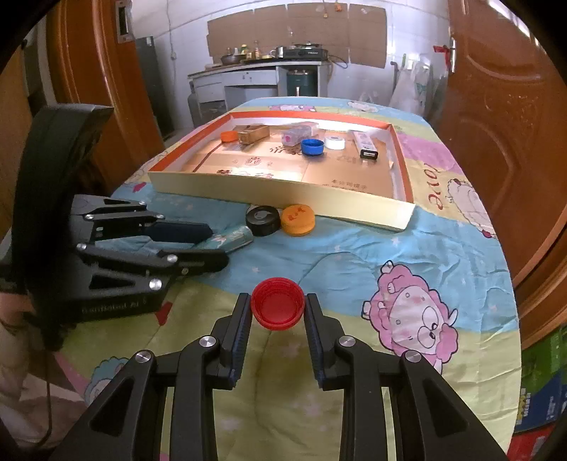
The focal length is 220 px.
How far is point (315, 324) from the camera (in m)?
0.093
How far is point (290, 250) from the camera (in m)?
0.173
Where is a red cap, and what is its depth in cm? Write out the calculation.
Pixel: (278, 300)
Edge pixels: (250, 303), (304, 303)
Size in the image = 304 - 250 = 54 px
Actual size ≈ 2.9 cm
Distance from the camera = focal length * actual size / size in the image = 220 * 2.9 / 54 = 11.8 cm
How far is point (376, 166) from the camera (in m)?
0.247
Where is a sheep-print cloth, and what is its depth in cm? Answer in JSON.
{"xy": [430, 288], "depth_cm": 13.8}
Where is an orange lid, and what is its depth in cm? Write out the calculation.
Pixel: (298, 218)
Edge pixels: (281, 221), (314, 219)
Size in the image = sqrt((314 - 281)^2 + (221 - 219)^2) = 33 px
Actual size ≈ 2.8 cm
Distance from the camera = focal length * actual size / size in the image = 220 * 2.8 / 33 = 18.7 cm
